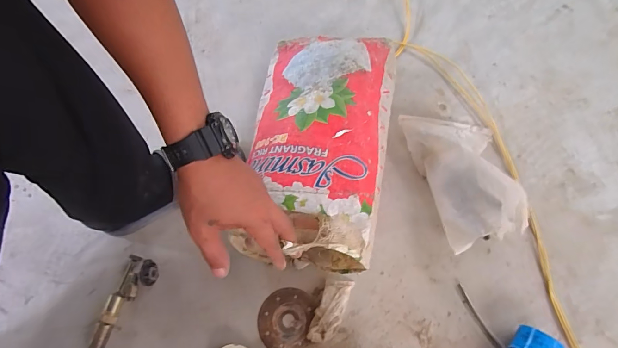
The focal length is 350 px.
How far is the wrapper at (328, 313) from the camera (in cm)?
50.8
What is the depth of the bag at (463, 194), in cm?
54.0
